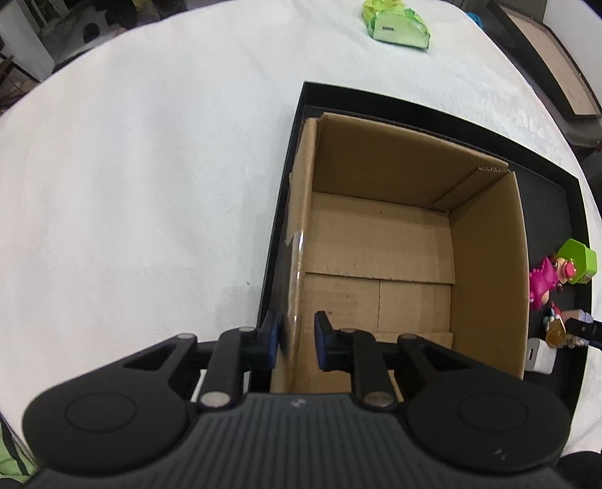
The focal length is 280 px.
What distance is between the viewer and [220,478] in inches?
1.40

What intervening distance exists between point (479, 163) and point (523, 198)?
0.19 meters

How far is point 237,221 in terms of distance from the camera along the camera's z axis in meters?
0.24

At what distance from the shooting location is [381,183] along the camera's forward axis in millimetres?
206

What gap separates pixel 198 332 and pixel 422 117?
1.011 feet

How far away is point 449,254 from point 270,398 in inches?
8.76

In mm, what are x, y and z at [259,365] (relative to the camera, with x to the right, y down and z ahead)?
(-14, 43, 99)

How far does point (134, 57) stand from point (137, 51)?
0.060 ft

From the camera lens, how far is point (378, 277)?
0.22m

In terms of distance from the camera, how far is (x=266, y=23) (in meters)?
0.34

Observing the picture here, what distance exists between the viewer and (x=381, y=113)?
26.6 centimetres

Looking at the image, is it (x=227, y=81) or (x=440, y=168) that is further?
(x=227, y=81)

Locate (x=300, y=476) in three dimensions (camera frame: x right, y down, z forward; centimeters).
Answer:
(0.1, 4.0, 3.8)

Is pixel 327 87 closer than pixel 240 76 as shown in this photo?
Yes

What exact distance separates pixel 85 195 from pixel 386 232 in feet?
1.07

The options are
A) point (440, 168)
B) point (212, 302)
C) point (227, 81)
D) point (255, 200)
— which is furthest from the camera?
point (227, 81)

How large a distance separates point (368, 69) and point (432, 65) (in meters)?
0.12

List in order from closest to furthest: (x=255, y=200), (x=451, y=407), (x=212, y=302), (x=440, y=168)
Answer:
1. (x=451, y=407)
2. (x=440, y=168)
3. (x=212, y=302)
4. (x=255, y=200)

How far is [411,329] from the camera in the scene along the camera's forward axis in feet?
0.70

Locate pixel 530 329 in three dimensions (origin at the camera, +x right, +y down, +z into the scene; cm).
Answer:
(26.6, 9.0, 22.7)

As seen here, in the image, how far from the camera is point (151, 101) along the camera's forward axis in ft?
0.94

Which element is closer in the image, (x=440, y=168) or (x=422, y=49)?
(x=440, y=168)

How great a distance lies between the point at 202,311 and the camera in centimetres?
22.4
